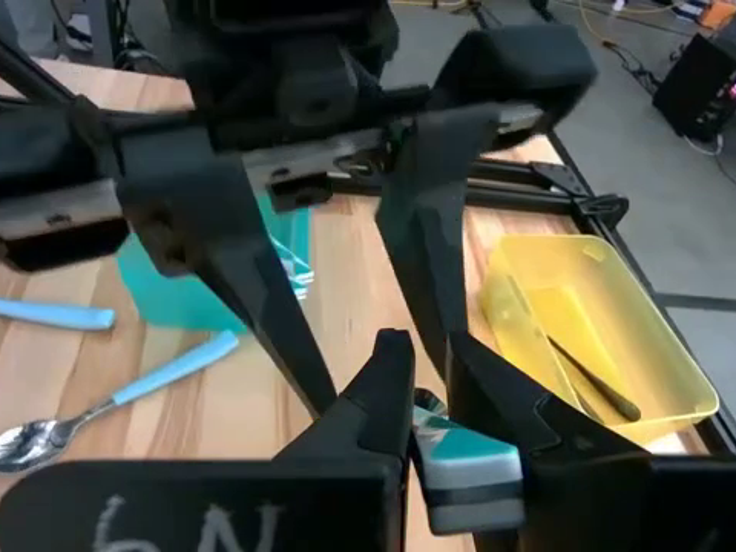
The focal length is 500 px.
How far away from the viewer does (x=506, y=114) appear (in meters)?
0.162

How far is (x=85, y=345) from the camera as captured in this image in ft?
1.157

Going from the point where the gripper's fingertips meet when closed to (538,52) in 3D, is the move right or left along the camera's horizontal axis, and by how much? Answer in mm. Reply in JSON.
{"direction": "right", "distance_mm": 36}

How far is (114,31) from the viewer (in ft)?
4.521

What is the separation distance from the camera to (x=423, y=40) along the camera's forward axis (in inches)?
120.47

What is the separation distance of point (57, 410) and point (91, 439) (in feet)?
0.100

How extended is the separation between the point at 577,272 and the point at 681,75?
335.5 cm

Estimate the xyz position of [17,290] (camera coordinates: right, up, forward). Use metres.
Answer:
(-0.252, -0.011, 0.369)

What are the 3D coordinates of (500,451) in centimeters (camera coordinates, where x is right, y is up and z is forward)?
(1.7, -2.2, 6.3)

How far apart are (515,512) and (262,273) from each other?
0.283 ft

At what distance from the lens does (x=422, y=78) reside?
105.77 inches

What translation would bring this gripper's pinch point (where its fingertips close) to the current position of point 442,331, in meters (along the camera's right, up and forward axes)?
(0.005, 0.002, 0.031)

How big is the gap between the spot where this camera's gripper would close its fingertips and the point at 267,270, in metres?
0.050

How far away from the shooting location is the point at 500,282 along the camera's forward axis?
1.414 feet

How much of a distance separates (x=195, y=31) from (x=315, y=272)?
1.040 feet

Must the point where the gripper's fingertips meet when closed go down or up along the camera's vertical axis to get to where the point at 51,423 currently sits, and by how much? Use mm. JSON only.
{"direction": "down", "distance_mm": 72}

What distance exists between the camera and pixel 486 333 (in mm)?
441

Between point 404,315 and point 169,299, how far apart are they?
18.9cm

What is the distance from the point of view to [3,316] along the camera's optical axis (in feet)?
1.158

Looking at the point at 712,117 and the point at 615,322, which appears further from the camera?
the point at 712,117

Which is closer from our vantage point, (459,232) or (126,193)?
(126,193)

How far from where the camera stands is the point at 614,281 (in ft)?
1.498

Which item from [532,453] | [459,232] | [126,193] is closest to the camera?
[532,453]

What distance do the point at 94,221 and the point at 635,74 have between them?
4255mm

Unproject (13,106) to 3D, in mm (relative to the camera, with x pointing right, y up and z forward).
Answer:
(-334, 160, 481)

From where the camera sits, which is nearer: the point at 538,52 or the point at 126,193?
the point at 126,193

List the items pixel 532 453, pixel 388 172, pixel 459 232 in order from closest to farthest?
pixel 532 453, pixel 459 232, pixel 388 172
